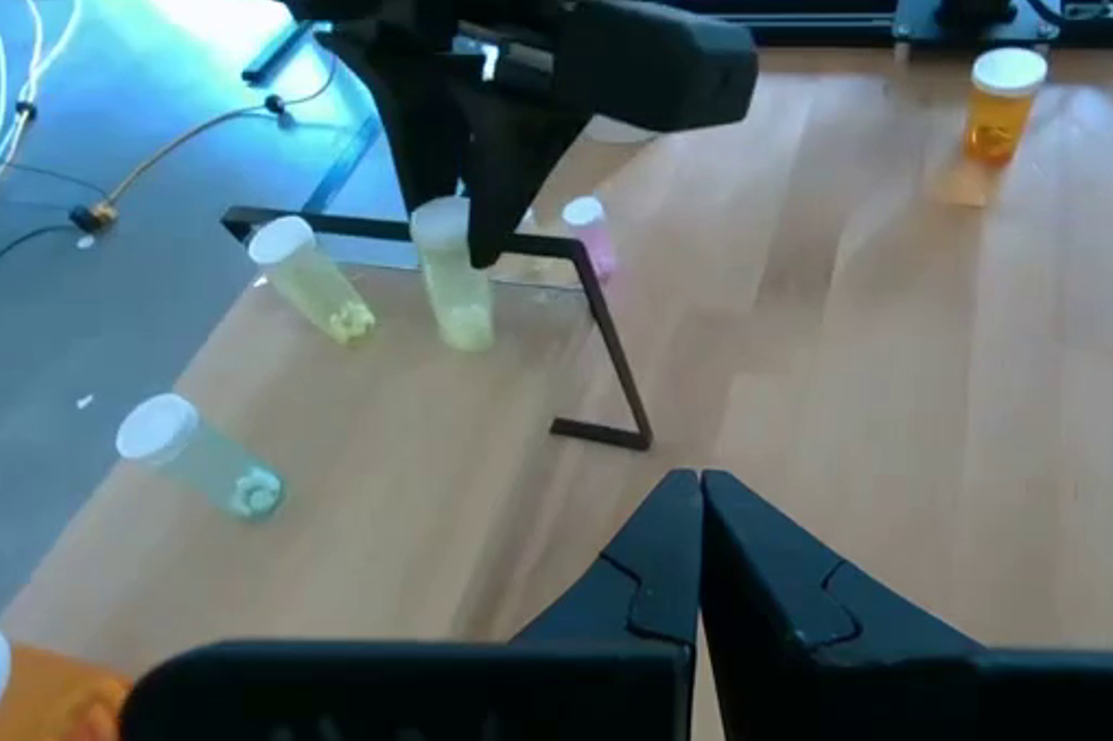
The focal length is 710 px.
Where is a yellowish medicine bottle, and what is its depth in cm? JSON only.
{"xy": [1009, 68], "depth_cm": 47.7}
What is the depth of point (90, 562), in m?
0.296
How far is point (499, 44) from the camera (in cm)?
22.6
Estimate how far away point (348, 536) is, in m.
0.280
